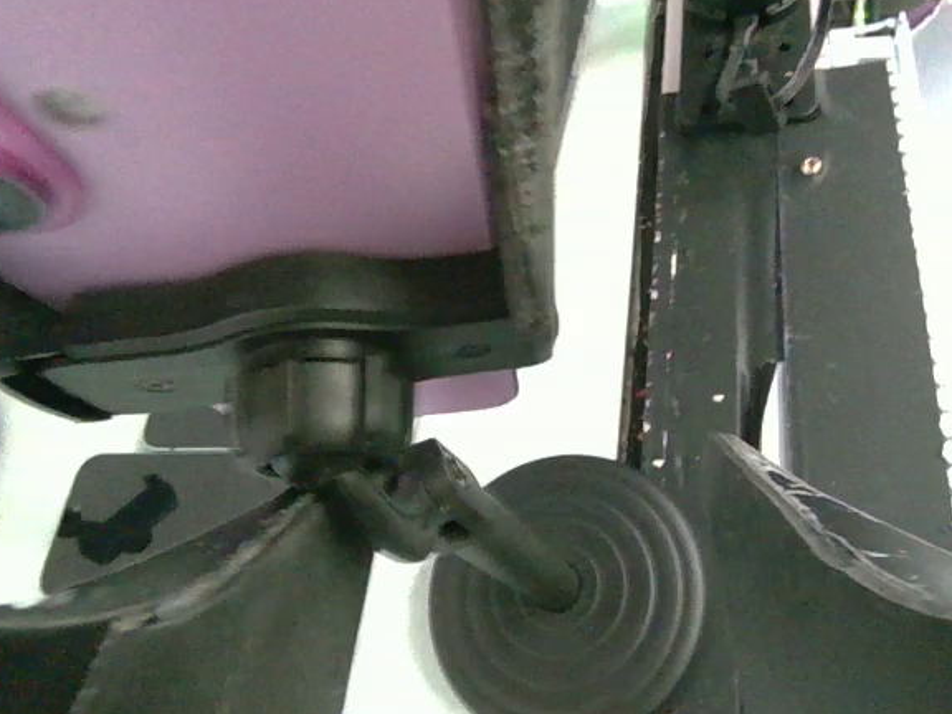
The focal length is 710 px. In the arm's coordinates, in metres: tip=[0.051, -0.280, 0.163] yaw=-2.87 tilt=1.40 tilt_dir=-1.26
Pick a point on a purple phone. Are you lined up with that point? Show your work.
Purple phone: pixel (151, 123)
Where the gripper would land, going straight down: (537, 448)
Gap right in the picture: about -0.019 m
Gap up in the picture: about 0.001 m
Picture right, in the arm's axes = (cos(yaw), sin(yaw)) = (cos(-2.87), sin(-2.87)) = (-0.963, -0.268)
Picture up, in the arm's axes = (-sin(yaw), cos(yaw)) = (0.268, -0.963)
Move = gap right * picture right + gap up * picture up = -0.019 * (-0.963, -0.268) + 0.001 * (0.268, -0.963) = (0.019, 0.004) m
Target = tip + move = (0.051, -0.280) + (0.019, 0.004) = (0.070, -0.276) m
Length of the move = sqrt(0.019^2 + 0.004^2) = 0.019 m
Lined up (within 0.02 m)? 0.019 < 0.02, so yes
